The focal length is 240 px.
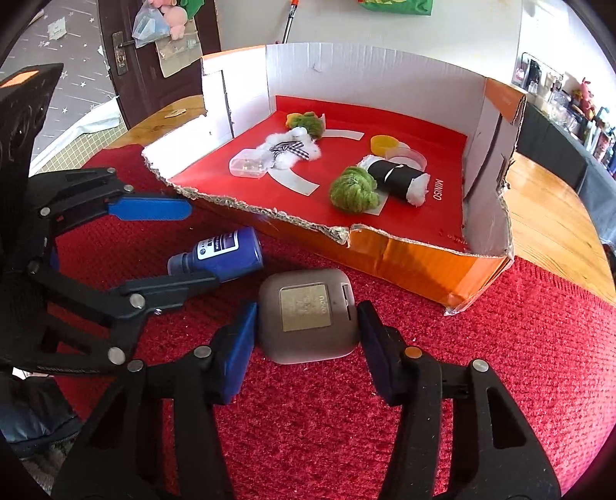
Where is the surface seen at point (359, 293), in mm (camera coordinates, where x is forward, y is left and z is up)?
(131, -30, -27)

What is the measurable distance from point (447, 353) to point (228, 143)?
285 mm

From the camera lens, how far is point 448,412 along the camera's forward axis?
8.3cm

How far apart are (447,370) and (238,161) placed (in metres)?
0.206

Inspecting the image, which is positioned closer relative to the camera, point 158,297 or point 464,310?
point 158,297

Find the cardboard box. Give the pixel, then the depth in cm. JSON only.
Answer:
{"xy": [404, 262], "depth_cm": 9.4}

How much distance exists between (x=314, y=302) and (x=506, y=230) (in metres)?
0.104

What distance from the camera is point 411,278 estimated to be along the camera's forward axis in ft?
0.361

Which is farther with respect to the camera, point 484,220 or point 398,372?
point 484,220

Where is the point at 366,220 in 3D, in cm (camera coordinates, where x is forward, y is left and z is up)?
(15.7, -4.0, 1.7)

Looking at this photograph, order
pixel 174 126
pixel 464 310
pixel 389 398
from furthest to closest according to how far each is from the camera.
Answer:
1. pixel 174 126
2. pixel 464 310
3. pixel 389 398

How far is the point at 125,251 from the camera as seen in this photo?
6.27 inches

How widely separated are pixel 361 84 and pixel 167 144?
0.732 feet

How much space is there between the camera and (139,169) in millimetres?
244

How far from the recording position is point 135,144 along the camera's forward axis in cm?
30.5

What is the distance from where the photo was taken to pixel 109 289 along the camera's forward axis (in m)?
0.077

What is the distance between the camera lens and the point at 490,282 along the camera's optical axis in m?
0.087

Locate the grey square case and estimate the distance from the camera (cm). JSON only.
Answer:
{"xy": [308, 315], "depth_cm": 10.5}

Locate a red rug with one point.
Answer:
(521, 359)

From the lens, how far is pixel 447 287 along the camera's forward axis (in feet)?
0.326
